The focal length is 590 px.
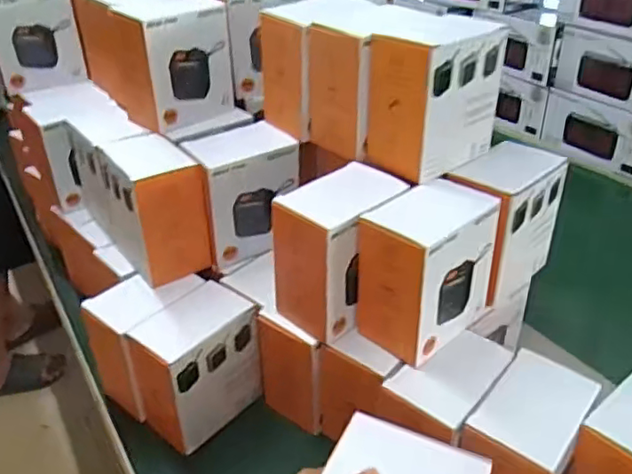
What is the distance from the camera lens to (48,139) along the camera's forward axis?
622 mm

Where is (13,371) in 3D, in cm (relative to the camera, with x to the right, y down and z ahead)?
(-77.0, 34.3, 149.3)

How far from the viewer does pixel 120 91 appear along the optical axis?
24.19 inches

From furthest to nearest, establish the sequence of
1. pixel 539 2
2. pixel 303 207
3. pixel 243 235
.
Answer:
pixel 539 2 > pixel 243 235 > pixel 303 207

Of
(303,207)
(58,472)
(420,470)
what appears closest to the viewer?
(420,470)

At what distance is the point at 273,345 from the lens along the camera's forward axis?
1.742 feet

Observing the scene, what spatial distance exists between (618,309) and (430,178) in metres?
0.600

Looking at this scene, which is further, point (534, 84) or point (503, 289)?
point (534, 84)

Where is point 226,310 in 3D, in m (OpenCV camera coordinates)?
(-0.079, 0.065, 0.521)

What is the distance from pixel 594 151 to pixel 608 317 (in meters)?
0.268

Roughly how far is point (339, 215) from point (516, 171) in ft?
0.581

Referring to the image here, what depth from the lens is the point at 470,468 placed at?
1.263 ft

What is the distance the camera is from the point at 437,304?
441mm

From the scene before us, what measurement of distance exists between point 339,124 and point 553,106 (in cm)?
61.8

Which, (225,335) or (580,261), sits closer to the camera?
(225,335)

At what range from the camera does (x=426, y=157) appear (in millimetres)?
472

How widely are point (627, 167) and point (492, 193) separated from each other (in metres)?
0.567

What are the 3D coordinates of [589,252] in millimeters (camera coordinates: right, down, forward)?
(442, 25, 960)

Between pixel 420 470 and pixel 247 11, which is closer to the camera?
pixel 420 470

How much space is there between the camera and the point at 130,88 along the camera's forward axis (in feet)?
1.935

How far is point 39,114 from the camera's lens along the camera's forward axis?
0.634m

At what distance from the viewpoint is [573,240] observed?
0.976 metres

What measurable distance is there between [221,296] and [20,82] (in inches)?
14.95
